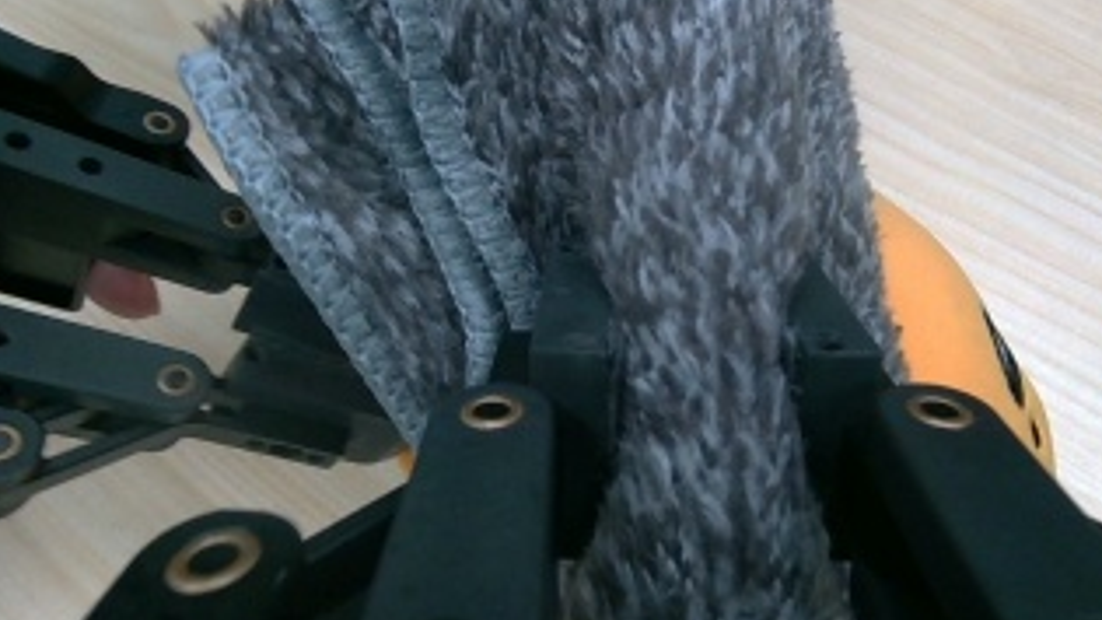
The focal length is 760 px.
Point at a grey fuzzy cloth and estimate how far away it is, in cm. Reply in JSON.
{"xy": [533, 75], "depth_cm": 9.8}
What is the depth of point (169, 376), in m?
0.116
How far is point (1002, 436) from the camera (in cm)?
6.8
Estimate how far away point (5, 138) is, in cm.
12.2
